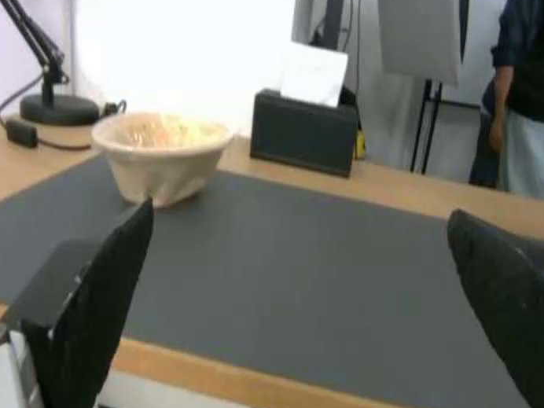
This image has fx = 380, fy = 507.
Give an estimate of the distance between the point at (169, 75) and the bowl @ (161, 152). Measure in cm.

52.5 cm

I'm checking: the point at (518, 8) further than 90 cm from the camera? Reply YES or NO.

YES

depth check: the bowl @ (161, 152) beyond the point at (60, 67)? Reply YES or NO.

NO

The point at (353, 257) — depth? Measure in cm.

Estimated at 45.7 cm.

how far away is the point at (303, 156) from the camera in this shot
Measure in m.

Approximately 0.735 m.

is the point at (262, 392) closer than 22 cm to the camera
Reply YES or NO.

NO

